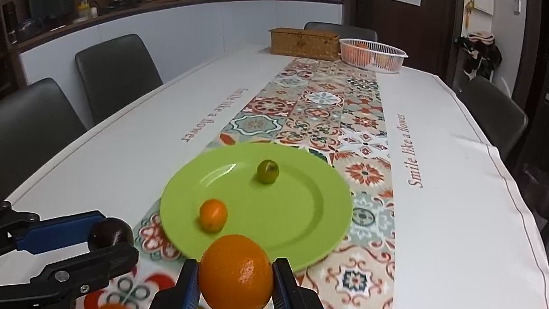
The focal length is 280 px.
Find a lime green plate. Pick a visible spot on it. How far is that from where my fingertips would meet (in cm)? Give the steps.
Where the fingertips would meet: pixel (238, 268), depth ≈ 12.9 cm
Lime green plate: pixel (297, 216), depth ≈ 30.0 cm
Forward = object depth - fingertip depth = 30.0 - 12.9 = 17.1 cm
Right of the fingertips ≈ 6.7 cm
Down from the fingertips ≈ -1.0 cm
Straight-line distance = √(forward² + right² + down²) = √(17.1² + 6.7² + (-1.0)²) = 18.4 cm
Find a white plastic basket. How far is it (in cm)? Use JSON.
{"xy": [366, 55], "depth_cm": 78.8}
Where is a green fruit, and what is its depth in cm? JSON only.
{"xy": [267, 172], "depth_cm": 33.6}
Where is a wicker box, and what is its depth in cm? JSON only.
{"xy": [320, 44], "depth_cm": 86.2}
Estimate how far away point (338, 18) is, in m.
1.507
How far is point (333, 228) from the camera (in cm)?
26.8
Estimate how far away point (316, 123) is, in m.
0.486
